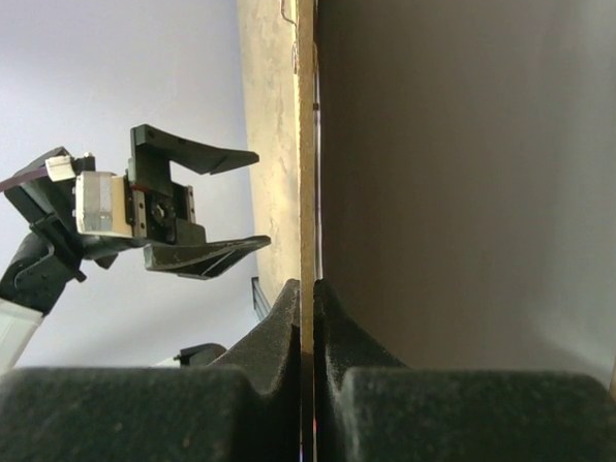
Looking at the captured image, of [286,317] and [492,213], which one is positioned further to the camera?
[492,213]

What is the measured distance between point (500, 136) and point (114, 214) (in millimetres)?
322

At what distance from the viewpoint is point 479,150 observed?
18.7 cm

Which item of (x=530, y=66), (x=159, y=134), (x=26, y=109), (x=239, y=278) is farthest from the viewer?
(x=239, y=278)

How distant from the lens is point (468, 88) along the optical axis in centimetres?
19.0

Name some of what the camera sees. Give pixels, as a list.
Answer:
- board [275,141]

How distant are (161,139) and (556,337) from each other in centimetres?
38.5

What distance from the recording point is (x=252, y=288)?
93.9cm

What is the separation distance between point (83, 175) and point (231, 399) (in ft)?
1.240

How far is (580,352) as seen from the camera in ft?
0.470

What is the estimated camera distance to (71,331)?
2.829 feet

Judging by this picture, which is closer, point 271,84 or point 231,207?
point 271,84

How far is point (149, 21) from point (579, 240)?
2.658 ft

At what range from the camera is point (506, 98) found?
0.167 meters

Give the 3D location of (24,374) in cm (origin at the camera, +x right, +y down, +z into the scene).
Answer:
(-2.2, 1.1, 3.4)

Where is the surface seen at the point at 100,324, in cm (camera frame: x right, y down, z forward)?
(-40.5, 18.2, 87.3)

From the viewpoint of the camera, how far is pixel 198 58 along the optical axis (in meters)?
0.803

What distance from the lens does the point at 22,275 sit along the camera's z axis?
45.8 centimetres
